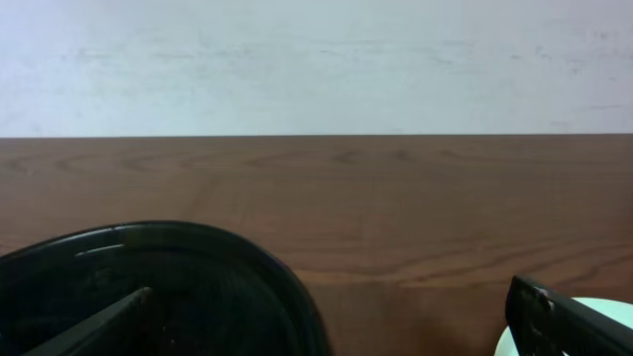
Query: Estimate the distance from the camera to the spot at 15,50.
Result: ~57.2 centimeters
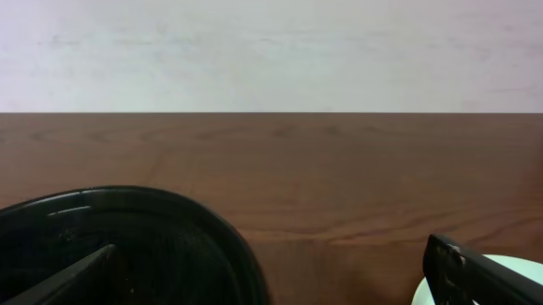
Query: Estimate the distance from the camera to the spot at 492,207.
Result: ~37.6 centimeters
